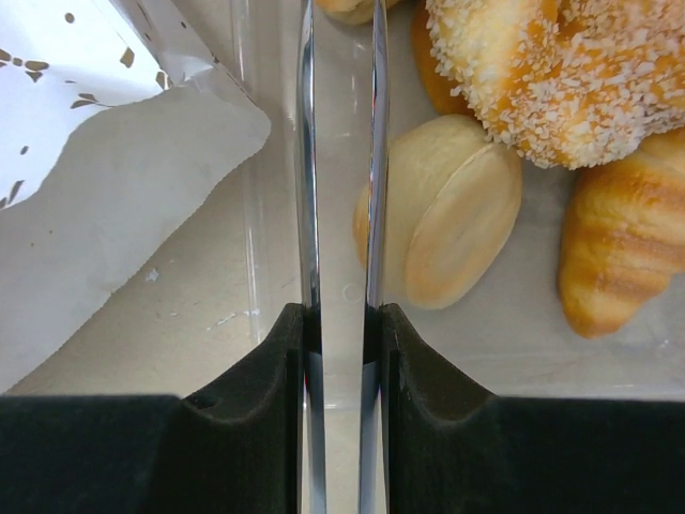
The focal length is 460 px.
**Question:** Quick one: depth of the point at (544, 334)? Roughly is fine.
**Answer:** 10 in.

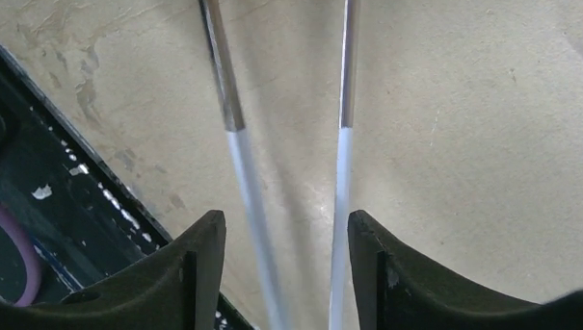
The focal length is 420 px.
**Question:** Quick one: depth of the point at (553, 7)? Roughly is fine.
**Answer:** 7 in.

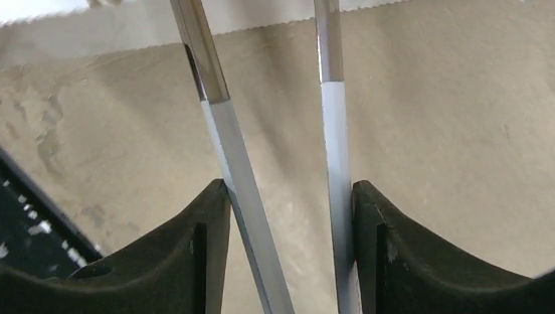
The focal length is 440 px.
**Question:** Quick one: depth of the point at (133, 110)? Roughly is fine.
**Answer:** 8 in.

